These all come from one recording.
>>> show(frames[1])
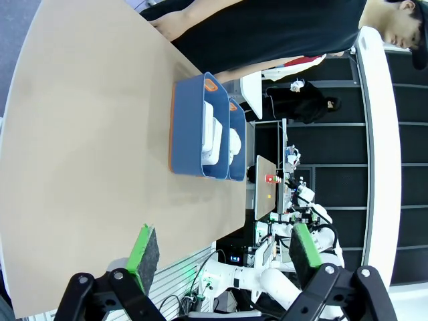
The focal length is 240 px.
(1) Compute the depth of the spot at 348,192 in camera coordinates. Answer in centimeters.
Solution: 401
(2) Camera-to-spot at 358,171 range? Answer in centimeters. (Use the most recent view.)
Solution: 395
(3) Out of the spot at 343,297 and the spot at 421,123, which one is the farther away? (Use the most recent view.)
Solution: spot at 421,123
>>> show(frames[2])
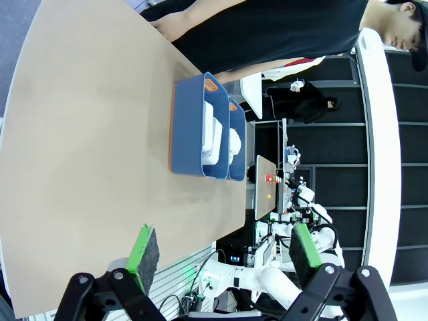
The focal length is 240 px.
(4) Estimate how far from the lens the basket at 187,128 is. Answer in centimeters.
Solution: 59
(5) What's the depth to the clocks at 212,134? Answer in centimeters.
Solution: 65
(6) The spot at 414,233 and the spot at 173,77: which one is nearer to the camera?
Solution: spot at 173,77
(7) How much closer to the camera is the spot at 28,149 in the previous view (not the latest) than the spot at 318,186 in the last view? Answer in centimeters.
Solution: 404
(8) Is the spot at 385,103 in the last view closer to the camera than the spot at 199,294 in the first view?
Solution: No.
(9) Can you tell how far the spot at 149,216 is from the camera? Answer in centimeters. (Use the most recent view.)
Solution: 52
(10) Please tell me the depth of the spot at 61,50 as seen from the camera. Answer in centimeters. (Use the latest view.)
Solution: 30
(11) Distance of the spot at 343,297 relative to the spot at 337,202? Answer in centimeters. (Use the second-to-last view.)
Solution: 462
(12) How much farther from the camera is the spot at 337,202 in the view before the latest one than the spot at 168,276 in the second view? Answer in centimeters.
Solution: 324
